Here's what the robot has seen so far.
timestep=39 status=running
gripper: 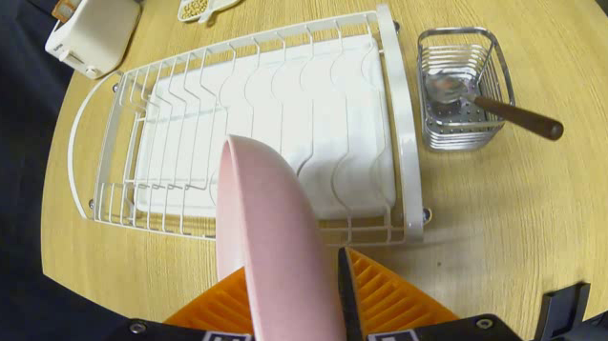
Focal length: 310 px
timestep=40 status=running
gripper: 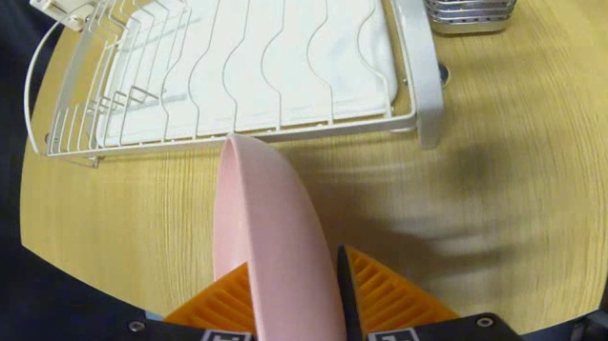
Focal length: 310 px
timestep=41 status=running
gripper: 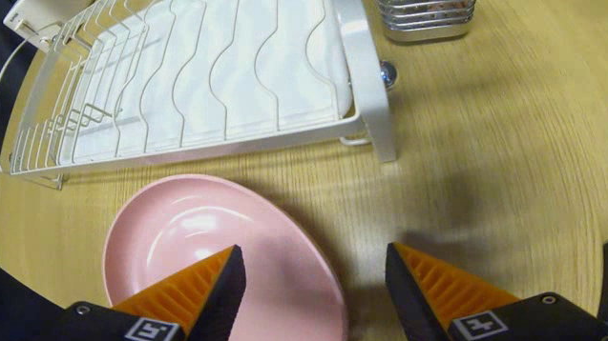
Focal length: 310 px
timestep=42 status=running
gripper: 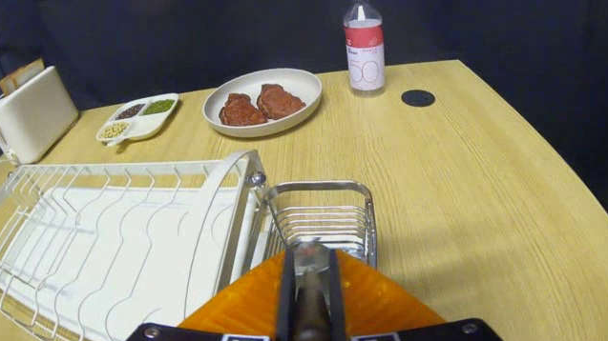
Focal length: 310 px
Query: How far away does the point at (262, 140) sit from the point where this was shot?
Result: 16.0 inches
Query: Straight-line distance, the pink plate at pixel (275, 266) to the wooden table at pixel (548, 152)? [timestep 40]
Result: 7.1 inches
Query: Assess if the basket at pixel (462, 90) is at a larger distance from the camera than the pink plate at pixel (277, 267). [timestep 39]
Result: yes
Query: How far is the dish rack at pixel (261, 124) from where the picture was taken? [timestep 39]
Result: 14.1 inches
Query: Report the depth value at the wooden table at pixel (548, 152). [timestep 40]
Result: 6.1 inches
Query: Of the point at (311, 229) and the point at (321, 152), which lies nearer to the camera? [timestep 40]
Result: the point at (311, 229)
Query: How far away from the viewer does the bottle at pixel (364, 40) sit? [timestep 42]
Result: 15.3 inches
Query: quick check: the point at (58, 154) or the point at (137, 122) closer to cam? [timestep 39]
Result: the point at (137, 122)
